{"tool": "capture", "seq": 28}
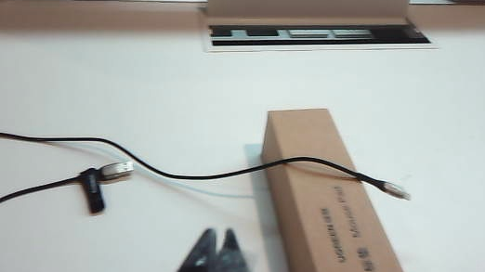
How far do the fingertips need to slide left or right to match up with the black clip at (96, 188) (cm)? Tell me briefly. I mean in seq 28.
Something like 14.8 centimetres left.

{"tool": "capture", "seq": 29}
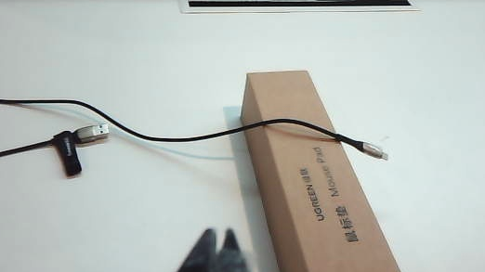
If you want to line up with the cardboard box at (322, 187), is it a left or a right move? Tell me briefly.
Right, I think.

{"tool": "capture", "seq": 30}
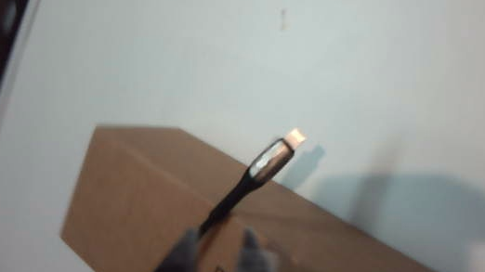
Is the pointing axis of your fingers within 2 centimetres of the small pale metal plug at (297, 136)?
no

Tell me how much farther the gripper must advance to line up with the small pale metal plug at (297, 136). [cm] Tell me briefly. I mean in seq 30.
8.2 centimetres ahead.

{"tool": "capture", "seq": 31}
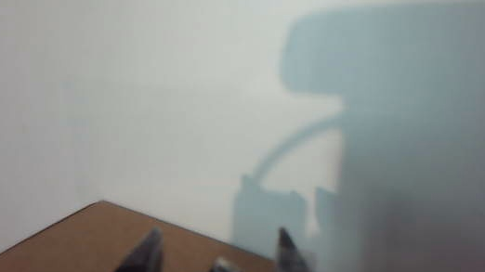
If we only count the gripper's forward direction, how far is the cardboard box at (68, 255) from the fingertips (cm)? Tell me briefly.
Around 3.5 centimetres to go.

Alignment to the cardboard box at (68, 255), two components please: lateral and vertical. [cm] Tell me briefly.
5.9 centimetres left and 5.0 centimetres down, then it's aligned.

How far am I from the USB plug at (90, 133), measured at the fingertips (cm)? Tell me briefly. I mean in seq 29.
Approximately 35.1 centimetres.

